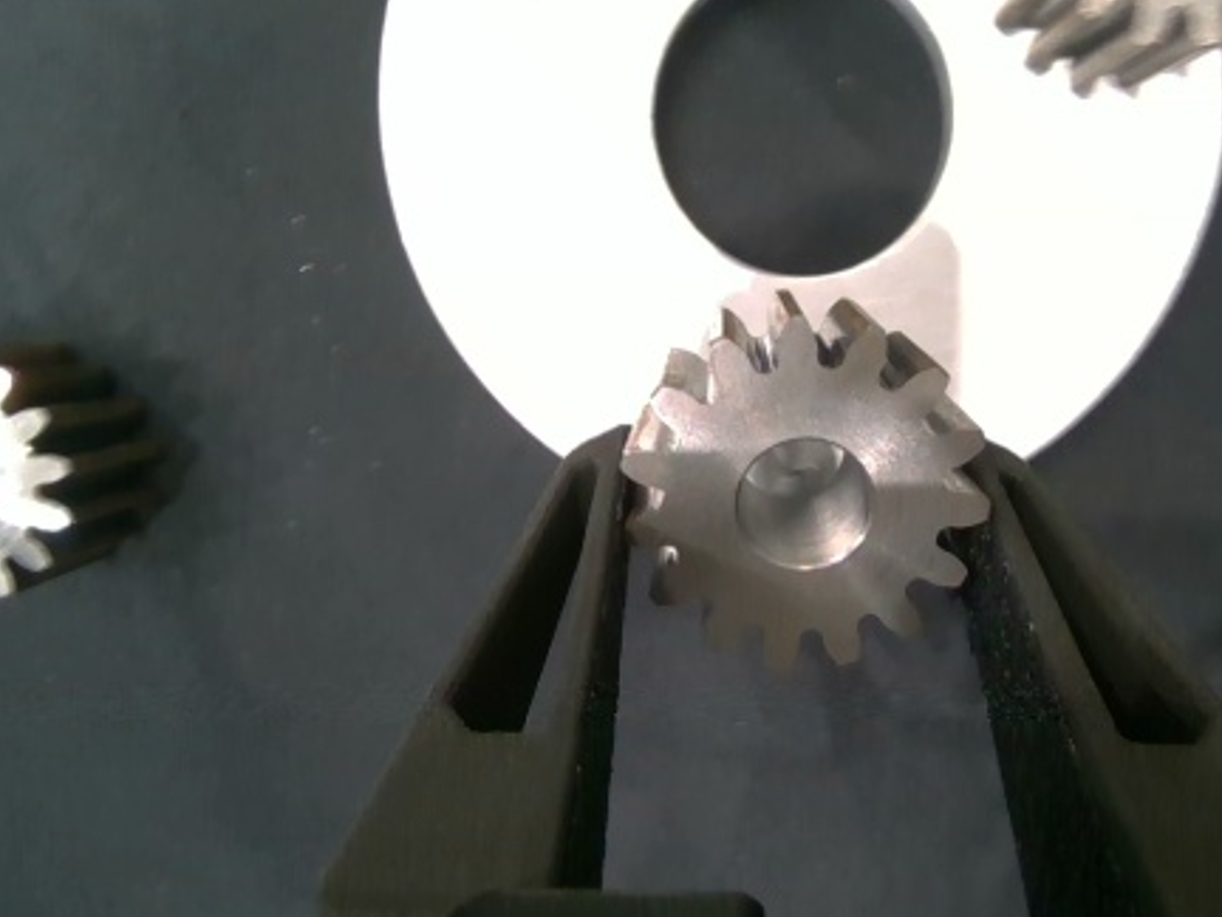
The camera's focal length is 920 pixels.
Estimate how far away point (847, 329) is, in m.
0.102
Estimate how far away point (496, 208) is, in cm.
15.4
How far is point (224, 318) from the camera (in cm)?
16.3
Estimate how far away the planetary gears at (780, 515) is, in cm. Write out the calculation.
Physical size ≈ 4.0 cm
Endpoints: (704, 617), (910, 343)
Size in pixels = √((910 − 704)² + (617 − 343)²) = 343 px
Distance from the camera = focal length × physical size ÷ size in pixels = 920 × 4.0 ÷ 343 = 10.7 cm
